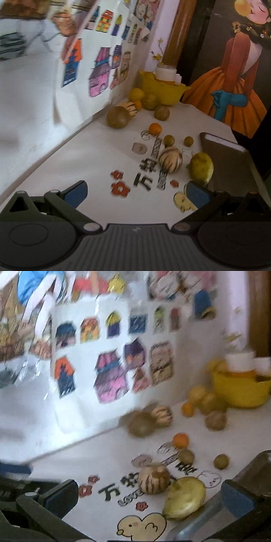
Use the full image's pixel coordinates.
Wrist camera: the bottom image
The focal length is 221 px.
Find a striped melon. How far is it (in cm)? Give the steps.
Pixel: (154, 479)
Opposite edges: (138, 482), (170, 476)
Span in pixels = sqrt((170 - 138)^2 + (482 - 476)^2) = 33 px
True span ≈ 5.3 cm
Distance from the camera = focal length * true span / span in pixels = 221 * 5.3 / 33 = 35.5 cm
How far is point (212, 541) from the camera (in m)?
0.056
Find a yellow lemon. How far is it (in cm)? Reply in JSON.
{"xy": [185, 501], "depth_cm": 28.1}
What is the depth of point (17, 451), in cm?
39.8
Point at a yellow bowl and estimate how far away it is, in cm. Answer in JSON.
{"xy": [244, 390], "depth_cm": 52.1}
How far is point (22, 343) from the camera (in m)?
0.327
